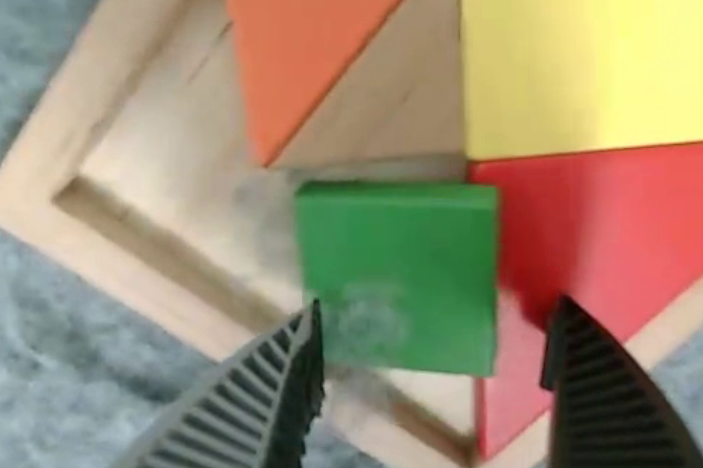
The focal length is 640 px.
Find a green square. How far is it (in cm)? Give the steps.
Pixel: (395, 272)
Opposite edges: (302, 279), (496, 279)
Span in the image = 496 - 302 = 194 px
Real span ≈ 3.6 cm
Depth = focal length * real span / span in the image = 640 * 3.6 / 194 = 11.9 cm
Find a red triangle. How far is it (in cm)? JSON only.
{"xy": [647, 230], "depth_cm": 12.1}
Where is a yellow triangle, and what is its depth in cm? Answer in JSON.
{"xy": [619, 33], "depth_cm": 10.7}
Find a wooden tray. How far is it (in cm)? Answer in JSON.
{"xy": [40, 188], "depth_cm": 11.5}
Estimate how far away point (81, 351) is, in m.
0.139
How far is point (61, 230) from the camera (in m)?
0.118
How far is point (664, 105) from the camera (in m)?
0.112
